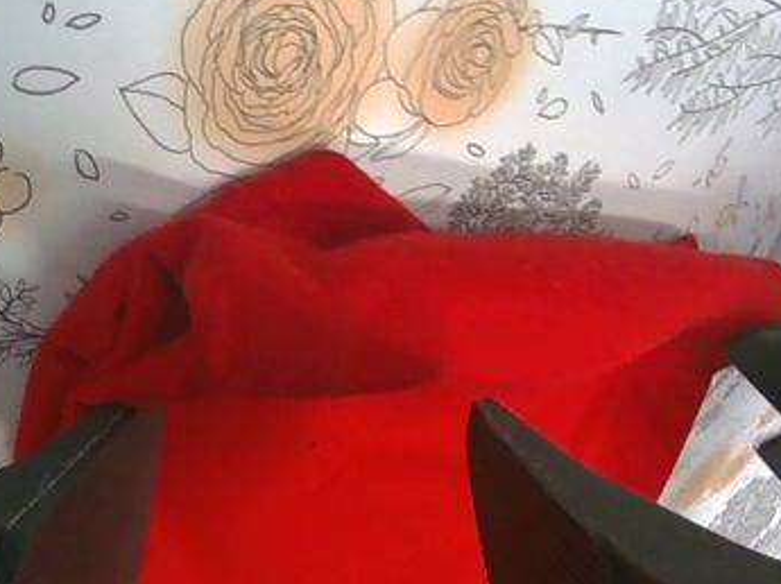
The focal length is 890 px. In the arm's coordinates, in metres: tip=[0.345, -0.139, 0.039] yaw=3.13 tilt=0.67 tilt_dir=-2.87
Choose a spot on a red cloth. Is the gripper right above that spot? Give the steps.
Red cloth: at (313, 336)
Going straight down, the gripper lands at: (221, 329)
Error right in the picture ≈ -0.002 m
Error up in the picture ≈ 0.023 m
Picture right, in the arm's axes = (cos(yaw), sin(yaw)) = (cos(3.13), sin(3.13)) = (-1.000, 0.012)
Picture up, in the arm's axes = (-sin(yaw), cos(yaw)) = (-0.012, -1.000)
Move = error right × picture right + error up × picture up = -0.002 × (-1.000, 0.012) + 0.023 × (-0.012, -1.000) = (0.002, -0.023) m
New position = tip + move = (0.345, -0.139) + (0.002, -0.023) = (0.347, -0.162) m
Length of the move = √(0.002² + (-0.023)²) = 0.023 m
Lined up (within 0.02 m)? 0.023 ≥ 0.02, so no
